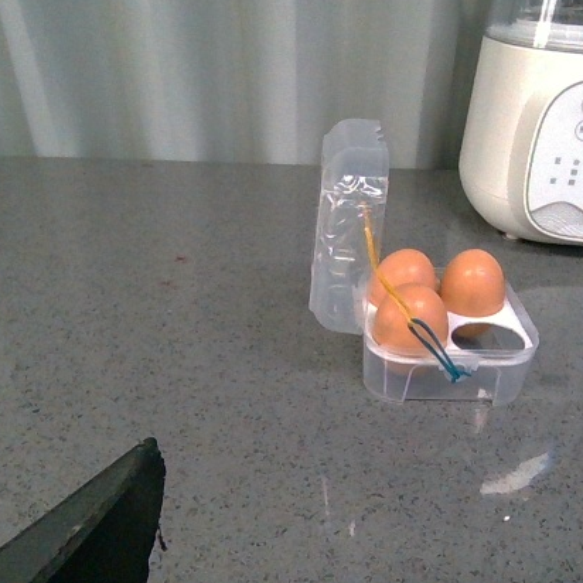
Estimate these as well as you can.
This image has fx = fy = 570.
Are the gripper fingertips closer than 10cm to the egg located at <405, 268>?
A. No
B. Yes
A
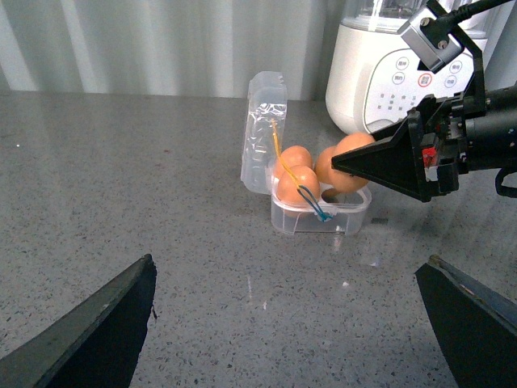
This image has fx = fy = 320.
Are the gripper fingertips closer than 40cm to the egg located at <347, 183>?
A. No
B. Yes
B
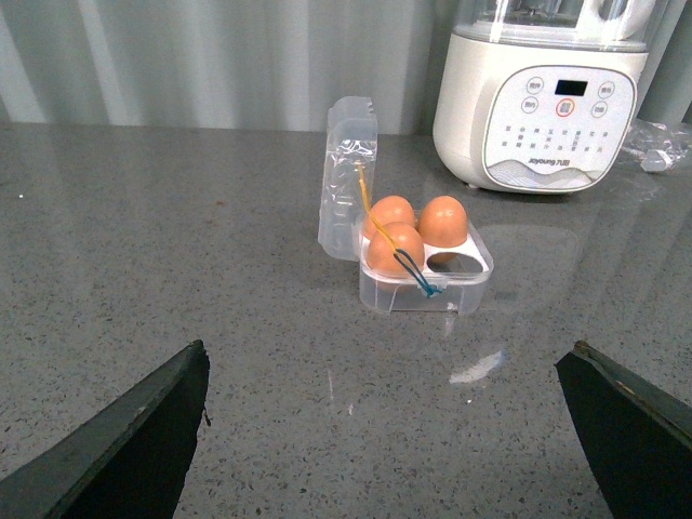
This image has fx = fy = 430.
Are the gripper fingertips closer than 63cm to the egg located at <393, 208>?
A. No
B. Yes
B
